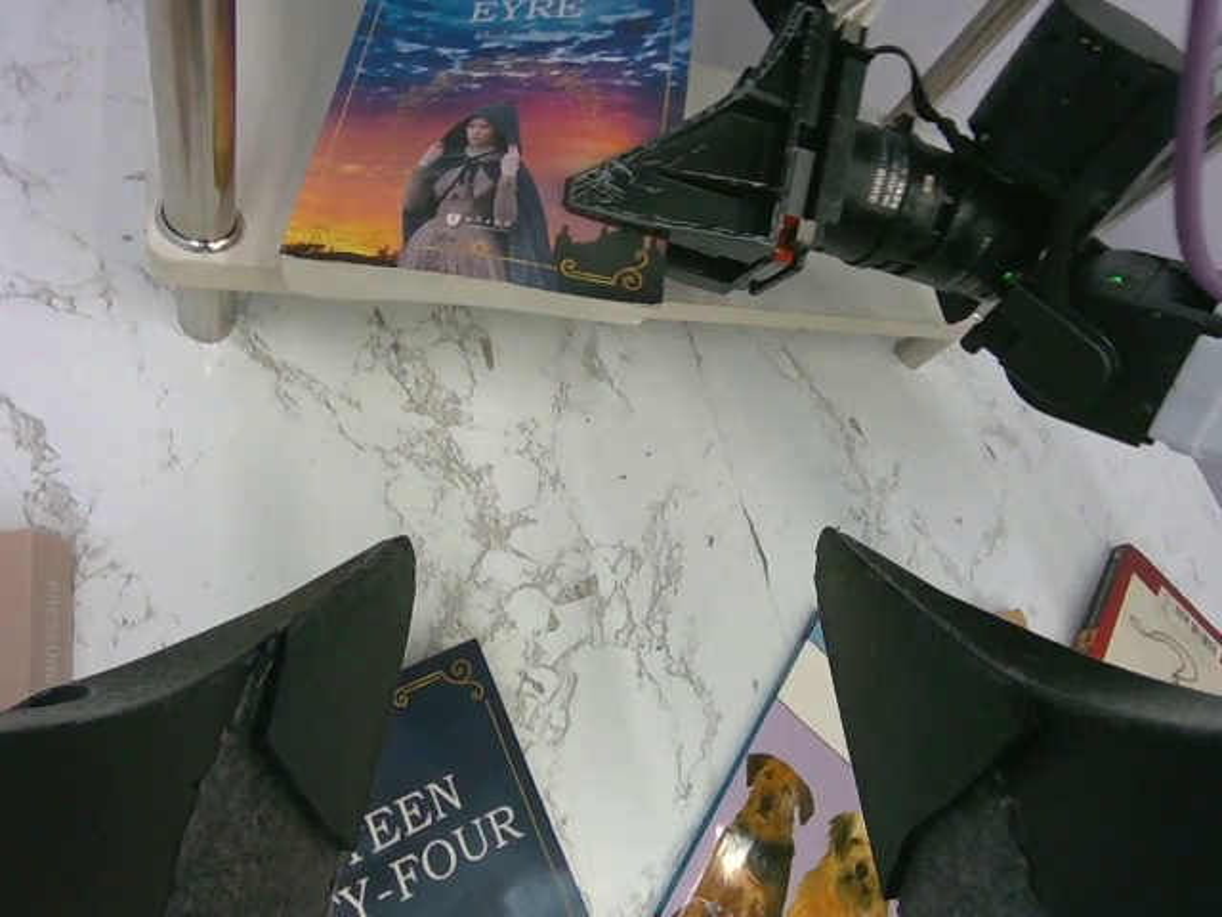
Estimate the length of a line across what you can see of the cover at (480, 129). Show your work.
True size ≈ 12.2 cm
Endpoints: (329, 112), (631, 147)
Size in pixels = sqrt((631 - 329)^2 + (147 - 112)^2) = 304 px
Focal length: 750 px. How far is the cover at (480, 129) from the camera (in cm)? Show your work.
Depth = focal length * true size / size in pixels = 750 * 12.2 / 304 = 30.1 cm
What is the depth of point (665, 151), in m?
0.290
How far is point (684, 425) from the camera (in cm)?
43.9
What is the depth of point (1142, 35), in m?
0.269
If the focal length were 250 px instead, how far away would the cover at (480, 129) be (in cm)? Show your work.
Depth = focal length * true size / size in pixels = 250 * 12.2 / 304 = 10.0 cm
